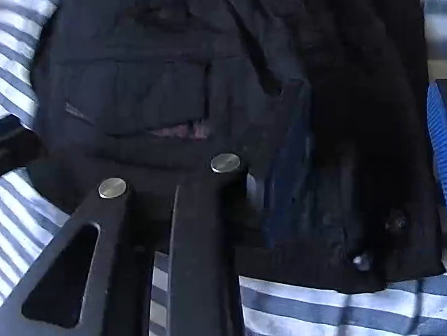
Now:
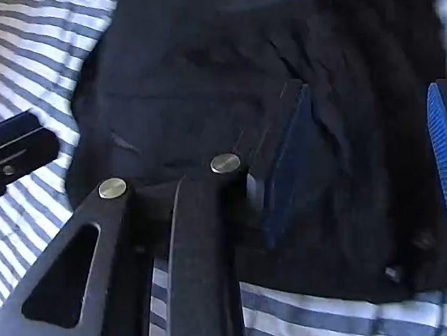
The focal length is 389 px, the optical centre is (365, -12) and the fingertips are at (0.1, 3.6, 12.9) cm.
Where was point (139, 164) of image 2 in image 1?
[90, 134]
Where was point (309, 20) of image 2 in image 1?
out of view
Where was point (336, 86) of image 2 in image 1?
[297, 42]
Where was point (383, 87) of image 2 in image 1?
[352, 44]
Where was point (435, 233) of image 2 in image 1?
[407, 215]
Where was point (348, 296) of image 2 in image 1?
[315, 285]
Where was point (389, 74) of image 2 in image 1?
[358, 29]
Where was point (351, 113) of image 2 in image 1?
[315, 75]
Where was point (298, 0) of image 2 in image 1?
out of view
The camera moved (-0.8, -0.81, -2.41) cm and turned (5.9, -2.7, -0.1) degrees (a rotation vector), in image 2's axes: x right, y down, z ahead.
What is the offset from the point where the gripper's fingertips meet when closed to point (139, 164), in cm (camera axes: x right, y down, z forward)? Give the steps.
Match in image 1: (90, 134)
Lens distortion: too large to triangulate
Depth by eye ≈ 19.2 cm
Right of the camera ≈ -13.9 cm
Down from the camera ≈ 10.8 cm
Offset = (right, down, depth) - fingertips = (-13.9, 10.8, 19.2) - (0.1, 3.6, 12.9) = (-14.0, 7.2, 6.3) cm
Would the fingertips close on that exact spot? no
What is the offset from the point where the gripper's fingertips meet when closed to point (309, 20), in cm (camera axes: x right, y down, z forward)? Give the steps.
Match in image 1: out of view, so can't triangulate
Depth by eye ≈ 21.1 cm
Right of the camera = (x - centre x) × depth / focal length = (309 - 365) × 21.1 / 389 = -3.0 cm
Down from the camera = (y - centre y) × depth / focal length = (20 - (-12)) × 21.1 / 389 = 1.7 cm
Offset = (right, down, depth) - fingertips = (-3.0, 1.7, 21.1) - (0.1, 3.6, 12.9) = (-3.1, -1.9, 8.2) cm
Would the fingertips close on that exact spot? no
